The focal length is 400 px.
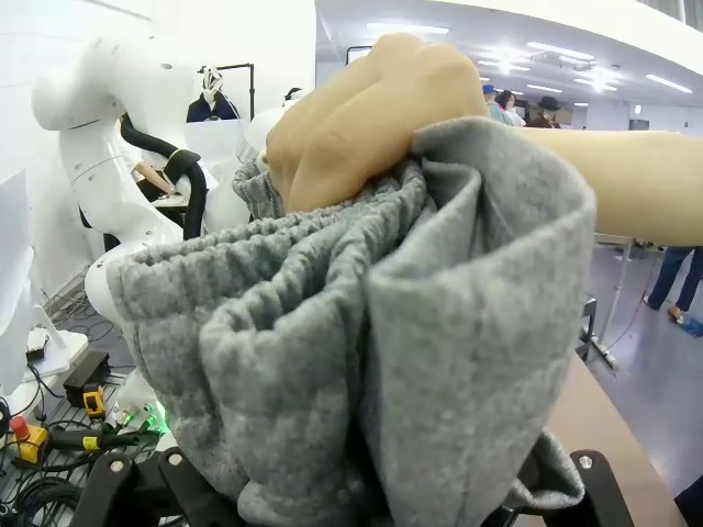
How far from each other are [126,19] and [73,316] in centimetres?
286.7

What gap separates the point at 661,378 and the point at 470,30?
445.6 cm

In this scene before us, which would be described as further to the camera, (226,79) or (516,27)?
(516,27)

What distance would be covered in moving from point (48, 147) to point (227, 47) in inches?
77.99

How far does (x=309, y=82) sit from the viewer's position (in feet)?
12.344

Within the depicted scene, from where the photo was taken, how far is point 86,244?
3.094m

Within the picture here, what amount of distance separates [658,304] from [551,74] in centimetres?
439.5

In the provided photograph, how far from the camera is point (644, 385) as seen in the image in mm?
1864

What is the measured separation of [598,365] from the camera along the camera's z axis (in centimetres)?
210.4

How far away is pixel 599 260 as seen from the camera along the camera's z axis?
12.291 feet

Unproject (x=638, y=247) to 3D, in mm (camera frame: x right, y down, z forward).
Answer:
(3684, -351, 4190)

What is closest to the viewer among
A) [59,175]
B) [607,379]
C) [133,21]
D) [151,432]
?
[151,432]

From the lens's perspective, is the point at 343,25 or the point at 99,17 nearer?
the point at 99,17

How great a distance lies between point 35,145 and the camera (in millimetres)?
2199

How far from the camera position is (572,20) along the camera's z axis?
3.211m

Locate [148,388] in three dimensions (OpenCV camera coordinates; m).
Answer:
(-0.387, 0.216, 0.672)

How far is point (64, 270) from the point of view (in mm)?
2749
